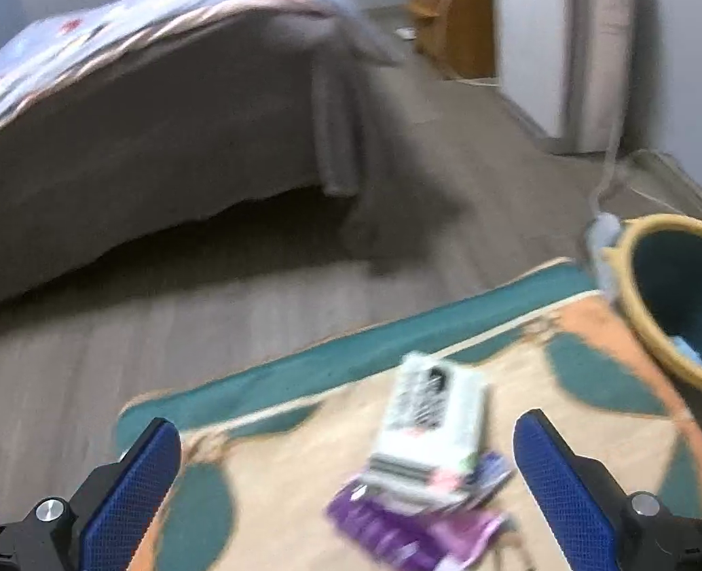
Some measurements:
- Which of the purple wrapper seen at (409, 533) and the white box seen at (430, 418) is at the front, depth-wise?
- The purple wrapper is closer to the camera.
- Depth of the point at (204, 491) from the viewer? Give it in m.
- 0.311 m.
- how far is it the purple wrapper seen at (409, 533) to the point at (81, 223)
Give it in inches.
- approx 33.6 in
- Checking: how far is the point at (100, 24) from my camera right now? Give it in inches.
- 26.0 in or so.
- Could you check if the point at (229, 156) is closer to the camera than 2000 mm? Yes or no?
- Yes.
